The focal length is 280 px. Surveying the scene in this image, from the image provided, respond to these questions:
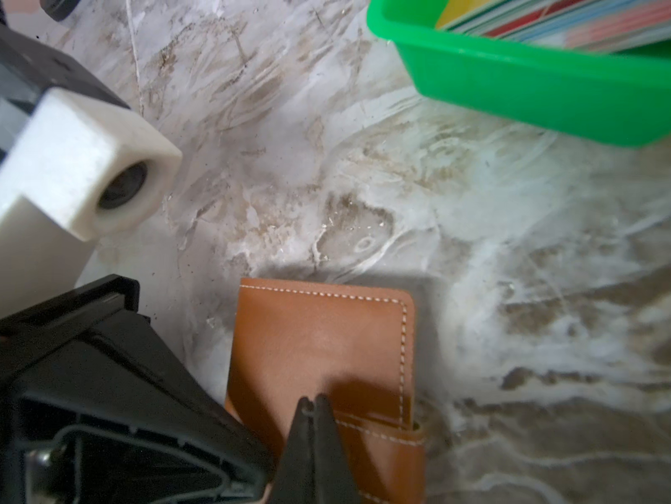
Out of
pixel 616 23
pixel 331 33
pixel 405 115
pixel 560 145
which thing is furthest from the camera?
pixel 331 33

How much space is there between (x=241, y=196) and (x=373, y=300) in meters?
0.097

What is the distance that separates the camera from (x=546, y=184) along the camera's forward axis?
10.1 centimetres

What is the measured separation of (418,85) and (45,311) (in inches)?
6.41

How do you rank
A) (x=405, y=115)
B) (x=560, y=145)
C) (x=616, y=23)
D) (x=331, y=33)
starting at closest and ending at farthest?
(x=616, y=23) < (x=560, y=145) < (x=405, y=115) < (x=331, y=33)

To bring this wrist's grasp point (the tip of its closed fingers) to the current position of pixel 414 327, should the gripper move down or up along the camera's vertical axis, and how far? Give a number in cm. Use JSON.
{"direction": "up", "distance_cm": 2.7}

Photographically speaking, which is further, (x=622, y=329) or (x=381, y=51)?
(x=381, y=51)

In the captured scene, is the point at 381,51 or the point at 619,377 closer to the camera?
the point at 619,377

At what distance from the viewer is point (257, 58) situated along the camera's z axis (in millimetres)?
168

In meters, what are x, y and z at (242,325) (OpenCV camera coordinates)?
(-0.041, 0.030, 0.119)

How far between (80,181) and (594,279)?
144 mm

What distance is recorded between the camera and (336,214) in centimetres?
12.9

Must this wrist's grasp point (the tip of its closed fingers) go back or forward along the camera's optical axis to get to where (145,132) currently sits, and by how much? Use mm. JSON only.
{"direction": "back", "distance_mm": 18}

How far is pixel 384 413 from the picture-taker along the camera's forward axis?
0.093m

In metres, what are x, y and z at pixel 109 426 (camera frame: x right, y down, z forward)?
(-0.069, 0.049, 0.081)

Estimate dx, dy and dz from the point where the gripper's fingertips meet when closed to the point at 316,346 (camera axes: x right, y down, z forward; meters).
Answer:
(0.000, -0.018, 0.009)

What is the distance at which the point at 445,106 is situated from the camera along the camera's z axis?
11.9cm

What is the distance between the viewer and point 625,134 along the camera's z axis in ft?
0.285

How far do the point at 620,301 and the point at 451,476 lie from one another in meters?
0.072

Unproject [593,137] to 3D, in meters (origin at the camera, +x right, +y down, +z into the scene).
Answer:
(0.081, -0.034, 0.096)

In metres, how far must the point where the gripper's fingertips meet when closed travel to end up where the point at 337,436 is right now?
0.021

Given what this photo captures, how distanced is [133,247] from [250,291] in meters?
0.123

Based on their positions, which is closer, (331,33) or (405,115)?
(405,115)

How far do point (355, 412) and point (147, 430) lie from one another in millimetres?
68

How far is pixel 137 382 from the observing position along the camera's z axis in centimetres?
9.0

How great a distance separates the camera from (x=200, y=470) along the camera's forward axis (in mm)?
101

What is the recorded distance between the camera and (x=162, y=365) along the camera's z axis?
0.101 meters
